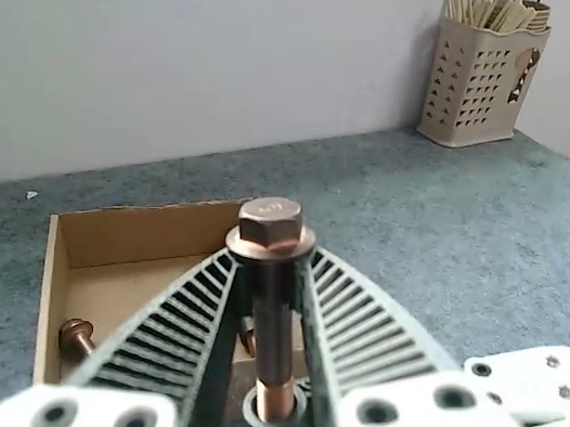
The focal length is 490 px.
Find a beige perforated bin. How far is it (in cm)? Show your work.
Pixel: (484, 68)
Edges: (470, 144), (494, 32)
Apparent span = √((494 - 470)² + (144 - 32)²) = 115 px
True span ≈ 15.6 cm
Distance from the camera = focal length × true span / apparent span = 490 × 15.6 / 115 = 66.5 cm
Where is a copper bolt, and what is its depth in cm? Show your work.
Pixel: (75, 331)
Edges: (76, 319), (76, 352)
Apparent span = 352 - 319 = 33 px
True span ≈ 2.0 cm
Distance from the camera = focal length × true span / apparent span = 490 × 2.0 / 33 = 29.7 cm
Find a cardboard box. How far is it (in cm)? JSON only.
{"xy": [111, 258], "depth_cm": 37.4}
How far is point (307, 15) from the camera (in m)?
0.540
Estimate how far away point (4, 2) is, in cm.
39.5
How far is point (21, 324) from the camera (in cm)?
32.1
